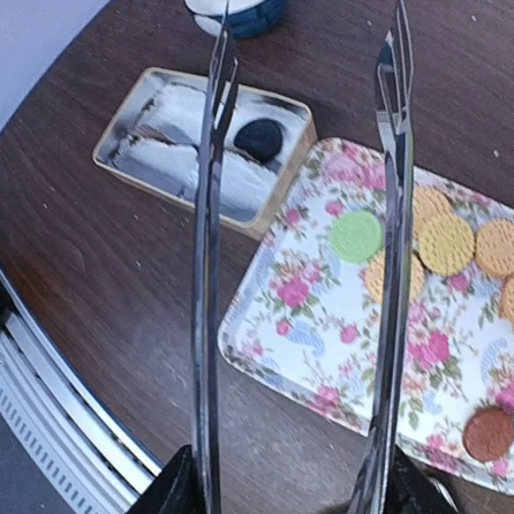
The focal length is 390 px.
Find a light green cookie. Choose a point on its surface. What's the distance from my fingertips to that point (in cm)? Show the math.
Where the fingertips would meet: pixel (290, 463), depth ≈ 9.2 cm
Light green cookie: pixel (355, 236), depth ≈ 31.2 cm
Ahead = object depth - fingertip depth = 31.2 - 9.2 = 22.0 cm
Right of the fingertips ≈ 5.6 cm
Down from the fingertips ≈ -6.9 cm
Straight-line distance = sqrt(ahead^2 + right^2 + down^2) = sqrt(22.0^2 + 5.6^2 + (-6.9)^2) = 23.7 cm
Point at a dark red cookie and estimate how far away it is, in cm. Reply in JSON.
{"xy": [489, 436], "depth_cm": 24.8}
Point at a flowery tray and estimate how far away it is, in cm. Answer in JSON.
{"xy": [299, 326], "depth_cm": 31.5}
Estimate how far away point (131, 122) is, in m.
0.375
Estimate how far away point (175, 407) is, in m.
0.324
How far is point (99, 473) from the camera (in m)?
0.321
